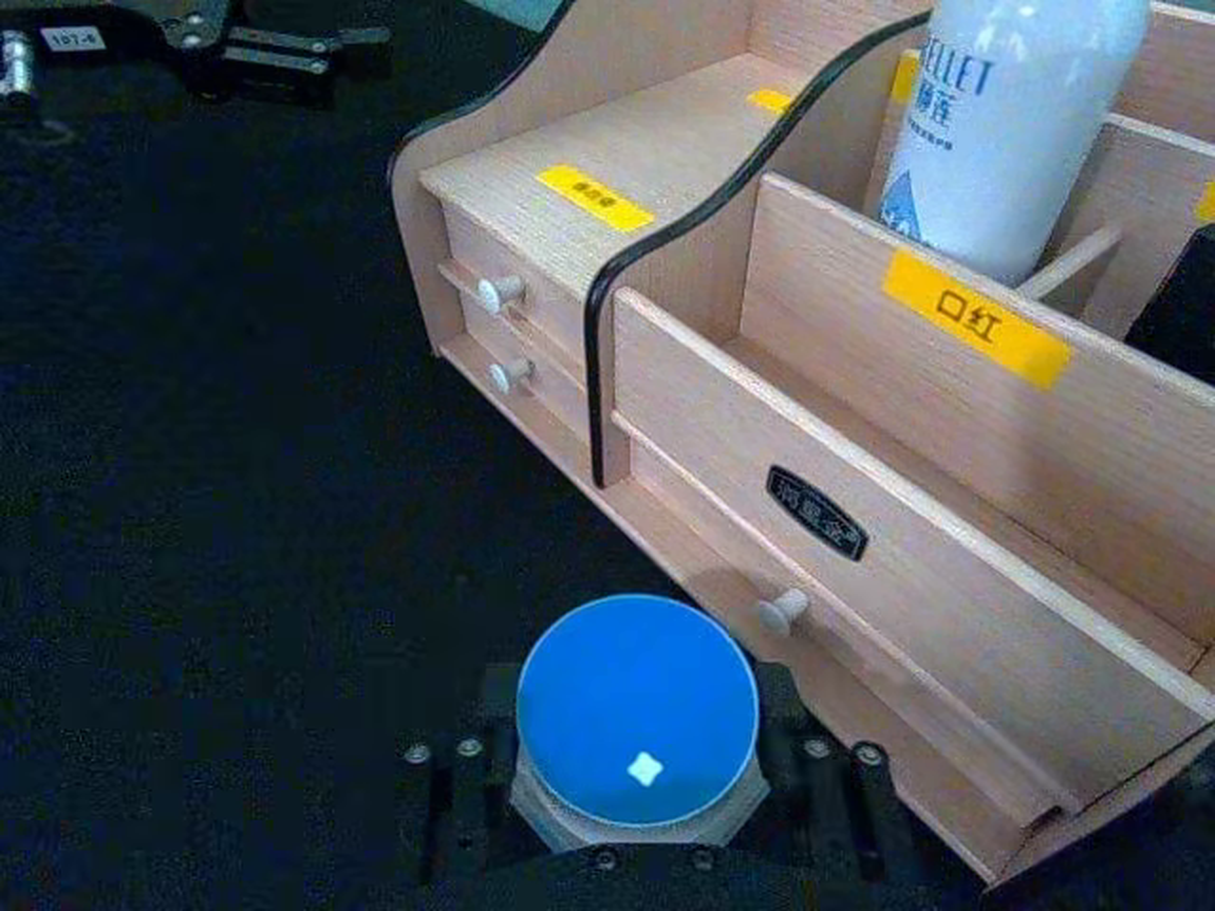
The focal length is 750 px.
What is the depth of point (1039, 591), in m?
0.142
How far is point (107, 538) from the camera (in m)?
0.266
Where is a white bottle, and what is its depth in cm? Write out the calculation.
Pixel: (1018, 84)
Opposite edges: (921, 71), (1089, 148)
Span in the image = √((1089 - 921)² + (148 - 71)²) = 185 px
Real span ≈ 4.3 cm
Depth = focal length · real span / span in the image = 750 · 4.3 / 185 = 17.4 cm
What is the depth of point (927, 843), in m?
0.200
